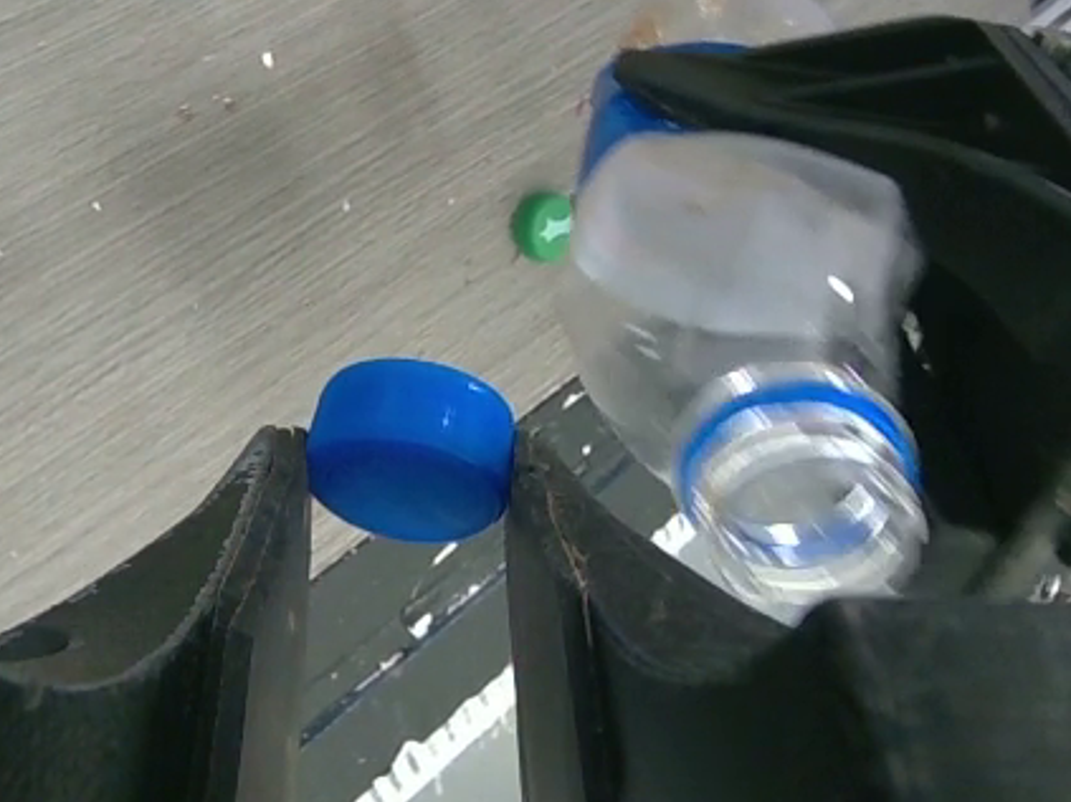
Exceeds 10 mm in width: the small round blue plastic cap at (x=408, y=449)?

Yes

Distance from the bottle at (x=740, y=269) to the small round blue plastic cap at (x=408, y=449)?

They're about 67 mm apart.

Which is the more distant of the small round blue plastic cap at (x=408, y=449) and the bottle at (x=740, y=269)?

The bottle is farther.

